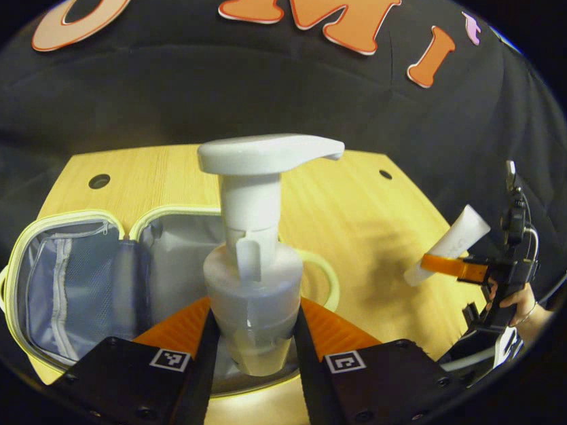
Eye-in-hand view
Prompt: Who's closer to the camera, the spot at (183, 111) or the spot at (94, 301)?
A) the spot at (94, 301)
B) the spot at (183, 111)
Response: A)

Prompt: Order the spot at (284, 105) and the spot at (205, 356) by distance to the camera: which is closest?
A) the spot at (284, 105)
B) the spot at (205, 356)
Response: B)

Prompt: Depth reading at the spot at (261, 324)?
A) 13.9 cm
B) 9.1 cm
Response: B)

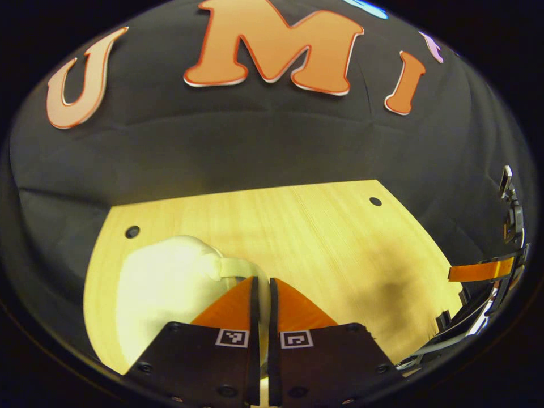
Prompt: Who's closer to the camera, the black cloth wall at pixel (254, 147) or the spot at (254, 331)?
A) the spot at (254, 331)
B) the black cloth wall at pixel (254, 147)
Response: A)

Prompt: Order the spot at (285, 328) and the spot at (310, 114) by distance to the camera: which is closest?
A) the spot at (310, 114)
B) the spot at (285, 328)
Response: B)

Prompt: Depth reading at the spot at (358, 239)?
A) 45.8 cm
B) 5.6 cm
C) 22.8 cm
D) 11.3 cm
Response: A)

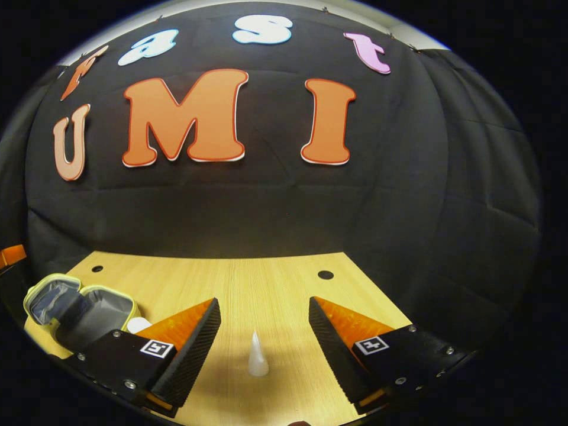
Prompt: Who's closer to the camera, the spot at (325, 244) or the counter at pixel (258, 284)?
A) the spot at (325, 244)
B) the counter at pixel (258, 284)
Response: B)

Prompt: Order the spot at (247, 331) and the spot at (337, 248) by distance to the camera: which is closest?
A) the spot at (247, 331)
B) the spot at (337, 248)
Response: A)

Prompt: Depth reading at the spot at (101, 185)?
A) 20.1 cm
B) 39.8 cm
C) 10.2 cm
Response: B)

